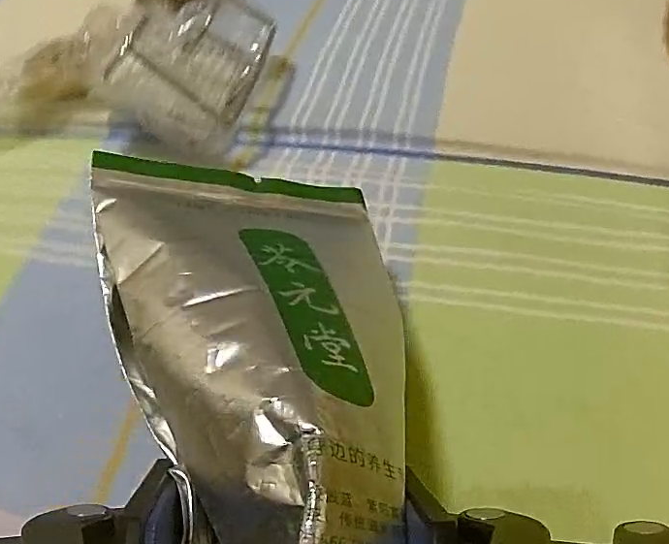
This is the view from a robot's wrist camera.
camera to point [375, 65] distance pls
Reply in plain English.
Somewhere near 32.5cm.
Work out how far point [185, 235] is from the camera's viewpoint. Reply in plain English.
I'd estimate 14.5cm.
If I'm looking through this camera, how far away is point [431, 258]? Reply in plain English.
That's 24.8cm.
